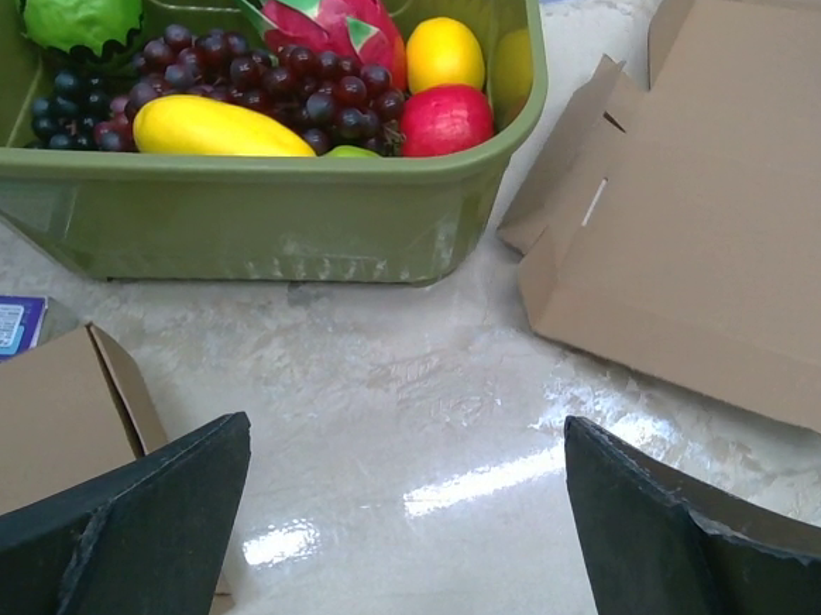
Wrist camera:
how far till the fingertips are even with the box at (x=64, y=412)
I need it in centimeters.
10.1 centimeters.
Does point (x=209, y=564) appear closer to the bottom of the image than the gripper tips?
Yes.
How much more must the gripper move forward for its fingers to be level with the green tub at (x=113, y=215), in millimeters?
185 millimeters.
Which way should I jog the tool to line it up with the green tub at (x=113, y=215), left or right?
Left.
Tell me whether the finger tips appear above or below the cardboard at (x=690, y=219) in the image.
Below.
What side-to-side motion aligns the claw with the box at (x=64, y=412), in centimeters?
20.9 centimeters left.
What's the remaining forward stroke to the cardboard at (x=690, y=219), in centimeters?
31.5 centimeters.
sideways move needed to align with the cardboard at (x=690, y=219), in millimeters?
235 millimeters right.
